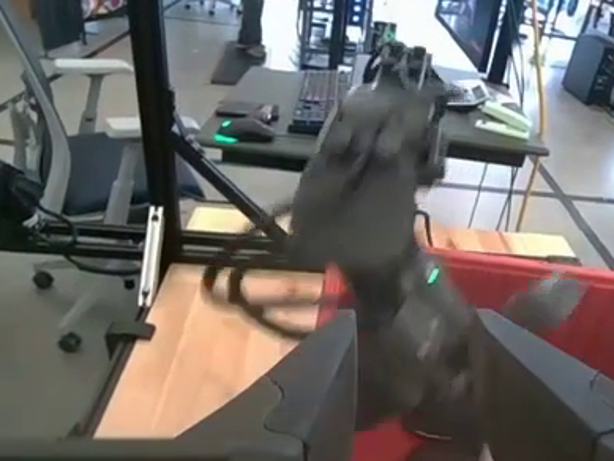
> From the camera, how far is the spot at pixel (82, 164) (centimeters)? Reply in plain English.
From the lens, the spot at pixel (82, 164) is about 162.4 centimeters away.
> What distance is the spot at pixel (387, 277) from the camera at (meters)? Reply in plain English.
The estimated depth of the spot at pixel (387, 277) from the camera is 0.281 meters.
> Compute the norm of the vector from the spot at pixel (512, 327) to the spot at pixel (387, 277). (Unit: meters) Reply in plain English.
As the crow flies, the spot at pixel (512, 327) to the spot at pixel (387, 277) is 0.191 meters.
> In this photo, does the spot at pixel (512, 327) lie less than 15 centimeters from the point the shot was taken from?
Yes.
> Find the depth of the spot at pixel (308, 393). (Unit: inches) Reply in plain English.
In this image, the depth of the spot at pixel (308, 393) is roughly 2.7 inches.
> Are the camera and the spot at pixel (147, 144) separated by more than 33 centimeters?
Yes.
